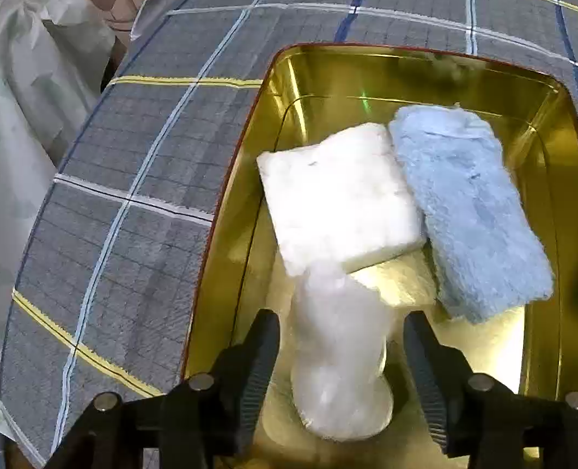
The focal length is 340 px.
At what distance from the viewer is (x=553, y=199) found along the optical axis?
14.6 cm

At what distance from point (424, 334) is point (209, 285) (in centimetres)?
8.8

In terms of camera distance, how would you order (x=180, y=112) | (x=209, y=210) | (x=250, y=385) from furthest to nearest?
(x=180, y=112) → (x=209, y=210) → (x=250, y=385)

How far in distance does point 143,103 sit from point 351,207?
0.695 ft

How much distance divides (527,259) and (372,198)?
7.8 centimetres

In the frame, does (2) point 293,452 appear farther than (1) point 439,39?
No

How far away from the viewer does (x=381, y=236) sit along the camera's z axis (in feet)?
0.481

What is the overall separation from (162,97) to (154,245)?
132mm

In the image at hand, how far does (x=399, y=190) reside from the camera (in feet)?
0.492

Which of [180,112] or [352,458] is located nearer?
[352,458]

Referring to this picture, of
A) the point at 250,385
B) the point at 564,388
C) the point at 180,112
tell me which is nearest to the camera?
the point at 250,385

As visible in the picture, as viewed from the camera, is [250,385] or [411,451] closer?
[250,385]

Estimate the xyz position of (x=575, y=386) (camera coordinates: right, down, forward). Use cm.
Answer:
(12.9, 7.3, 10.0)

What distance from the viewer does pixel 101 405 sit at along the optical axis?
71 mm

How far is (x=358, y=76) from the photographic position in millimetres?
184

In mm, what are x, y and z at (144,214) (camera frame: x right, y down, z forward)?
(-98, -13, 211)

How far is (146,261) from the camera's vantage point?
7.80 inches

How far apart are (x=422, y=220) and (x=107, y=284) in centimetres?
19.6

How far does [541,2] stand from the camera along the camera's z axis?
211 mm

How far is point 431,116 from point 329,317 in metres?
0.103

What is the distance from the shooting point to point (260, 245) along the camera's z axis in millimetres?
179

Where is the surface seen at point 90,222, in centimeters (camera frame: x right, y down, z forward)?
(-15.1, -0.8, 22.0)

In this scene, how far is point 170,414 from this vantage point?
2.68 inches
